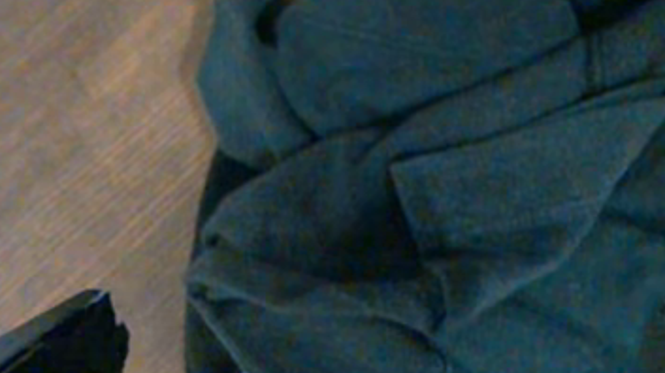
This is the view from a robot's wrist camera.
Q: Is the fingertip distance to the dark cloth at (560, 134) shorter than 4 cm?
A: nope
